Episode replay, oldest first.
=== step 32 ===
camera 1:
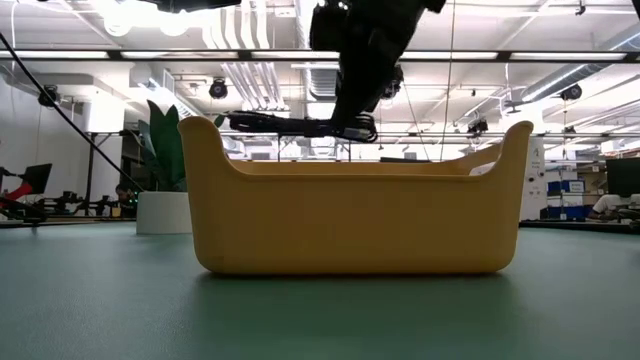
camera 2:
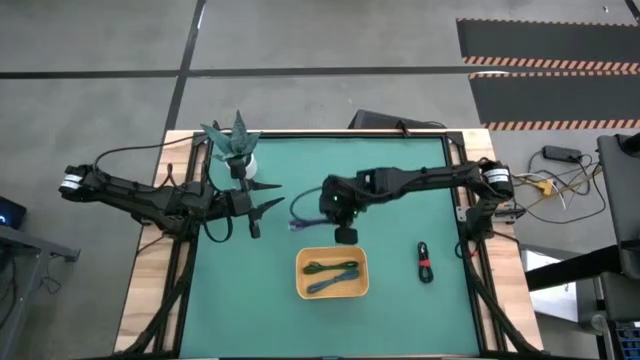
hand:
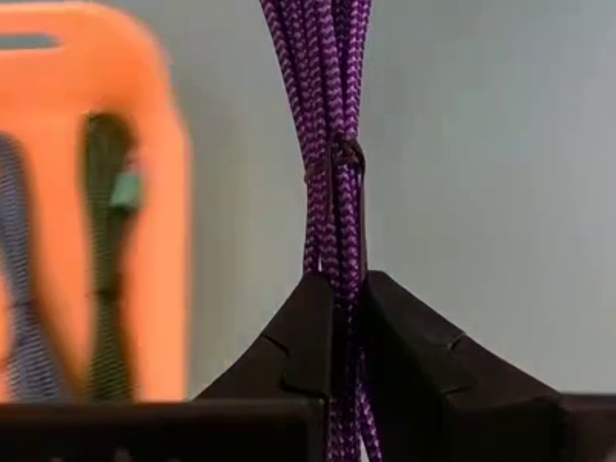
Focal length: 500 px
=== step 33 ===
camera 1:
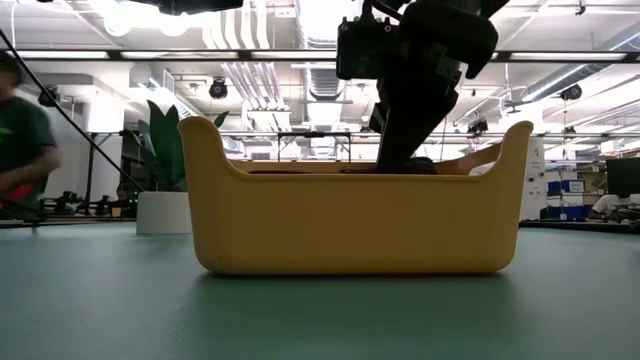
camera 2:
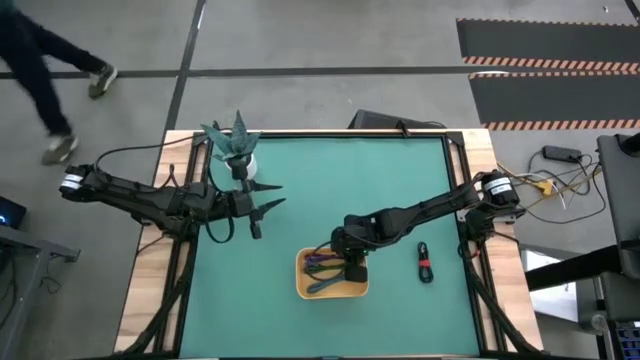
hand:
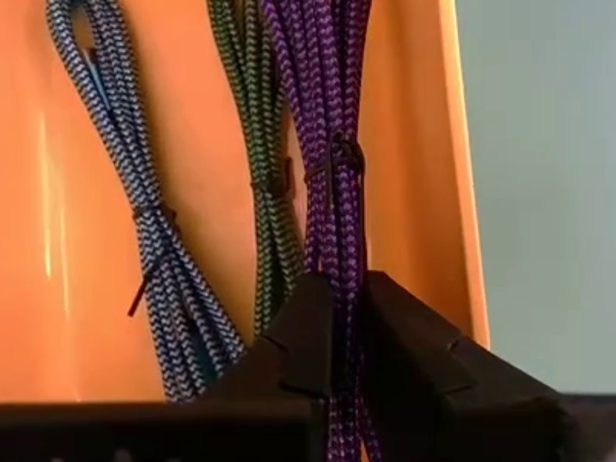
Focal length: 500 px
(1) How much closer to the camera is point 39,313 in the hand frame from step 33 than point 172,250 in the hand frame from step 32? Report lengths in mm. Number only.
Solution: 66
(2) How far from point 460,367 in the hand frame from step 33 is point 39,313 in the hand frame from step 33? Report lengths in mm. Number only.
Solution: 155
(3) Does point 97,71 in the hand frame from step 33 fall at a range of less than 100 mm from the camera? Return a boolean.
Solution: false
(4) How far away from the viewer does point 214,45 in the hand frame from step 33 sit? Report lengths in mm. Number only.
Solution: 173
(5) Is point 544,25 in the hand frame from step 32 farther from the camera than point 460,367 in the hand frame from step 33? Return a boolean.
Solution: true
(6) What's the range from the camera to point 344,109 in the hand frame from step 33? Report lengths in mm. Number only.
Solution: 112
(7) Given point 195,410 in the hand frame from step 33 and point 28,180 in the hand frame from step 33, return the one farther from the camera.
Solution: point 28,180 in the hand frame from step 33
